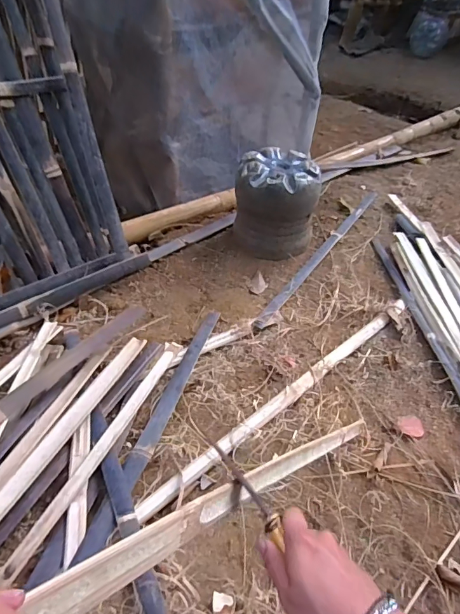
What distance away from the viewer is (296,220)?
1241mm

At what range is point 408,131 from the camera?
82.38 inches

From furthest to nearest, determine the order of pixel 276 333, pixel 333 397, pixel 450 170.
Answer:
pixel 450 170 > pixel 276 333 > pixel 333 397

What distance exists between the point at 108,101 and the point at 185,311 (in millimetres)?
851

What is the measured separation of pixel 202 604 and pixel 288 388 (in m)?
0.453

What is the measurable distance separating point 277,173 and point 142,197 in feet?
2.150

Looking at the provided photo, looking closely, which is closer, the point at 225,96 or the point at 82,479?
the point at 82,479

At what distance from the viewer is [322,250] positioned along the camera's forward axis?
1350 mm

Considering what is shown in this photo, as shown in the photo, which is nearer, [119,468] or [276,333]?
[119,468]

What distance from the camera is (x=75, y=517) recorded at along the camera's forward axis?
0.701 m

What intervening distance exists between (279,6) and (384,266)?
0.918 meters

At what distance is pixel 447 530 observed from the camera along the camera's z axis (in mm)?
717

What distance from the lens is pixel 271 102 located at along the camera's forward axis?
6.104 feet

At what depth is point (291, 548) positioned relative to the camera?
352mm

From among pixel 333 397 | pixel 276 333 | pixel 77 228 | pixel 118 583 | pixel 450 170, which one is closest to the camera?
pixel 118 583

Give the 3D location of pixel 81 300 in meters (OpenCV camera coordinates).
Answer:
(-0.383, -0.011, 1.151)

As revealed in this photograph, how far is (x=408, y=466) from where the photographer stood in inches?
31.68

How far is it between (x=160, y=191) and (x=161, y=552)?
139.8 centimetres

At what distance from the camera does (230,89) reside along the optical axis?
60.48 inches

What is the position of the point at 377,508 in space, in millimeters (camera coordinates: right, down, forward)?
(269, 367, 741)

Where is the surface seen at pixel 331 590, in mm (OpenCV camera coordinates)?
(81, 224, 319)

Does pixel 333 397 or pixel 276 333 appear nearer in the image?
pixel 333 397

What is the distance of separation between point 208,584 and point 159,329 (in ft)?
1.965
